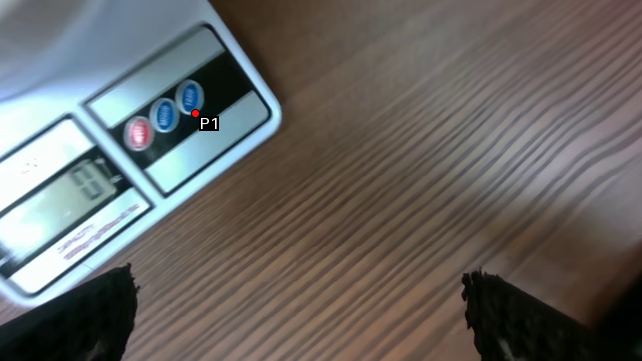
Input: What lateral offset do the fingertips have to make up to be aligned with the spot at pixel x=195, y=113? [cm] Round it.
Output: 5 centimetres left
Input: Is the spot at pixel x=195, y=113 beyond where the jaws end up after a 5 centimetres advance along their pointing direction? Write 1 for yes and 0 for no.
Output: 1
